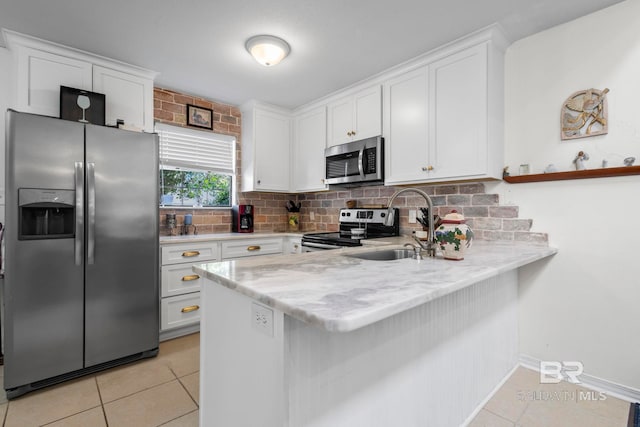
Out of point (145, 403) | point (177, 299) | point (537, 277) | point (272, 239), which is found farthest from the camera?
point (272, 239)

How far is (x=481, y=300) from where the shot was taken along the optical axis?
1.80 meters

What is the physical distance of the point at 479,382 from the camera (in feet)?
5.83

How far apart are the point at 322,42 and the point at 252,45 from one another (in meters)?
0.52

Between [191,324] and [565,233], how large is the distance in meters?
3.10

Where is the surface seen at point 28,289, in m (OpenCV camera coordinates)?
(-1.81, 0.47, 1.92)

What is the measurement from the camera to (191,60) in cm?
262

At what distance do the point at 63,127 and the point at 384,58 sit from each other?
2.41m

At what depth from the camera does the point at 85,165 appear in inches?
82.7

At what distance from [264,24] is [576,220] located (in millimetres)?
2474

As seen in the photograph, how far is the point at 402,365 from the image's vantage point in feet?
4.13

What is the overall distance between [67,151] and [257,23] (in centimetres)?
152

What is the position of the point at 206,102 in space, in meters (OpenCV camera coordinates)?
(-1.31, -1.28, 3.59)

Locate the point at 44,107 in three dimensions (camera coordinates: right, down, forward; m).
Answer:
(-2.06, -0.79, 2.32)

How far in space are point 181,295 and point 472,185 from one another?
8.87 ft

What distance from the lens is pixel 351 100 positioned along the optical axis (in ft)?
10.5

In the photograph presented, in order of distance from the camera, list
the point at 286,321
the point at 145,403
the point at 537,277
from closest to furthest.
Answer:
1. the point at 286,321
2. the point at 145,403
3. the point at 537,277

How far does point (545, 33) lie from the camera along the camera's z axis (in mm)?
2207

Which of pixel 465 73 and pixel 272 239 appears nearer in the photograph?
pixel 465 73

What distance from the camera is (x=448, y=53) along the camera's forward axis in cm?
239

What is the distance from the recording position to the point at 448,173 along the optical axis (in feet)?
7.96

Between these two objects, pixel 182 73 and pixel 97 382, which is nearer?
pixel 97 382

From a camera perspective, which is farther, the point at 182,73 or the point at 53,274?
the point at 182,73
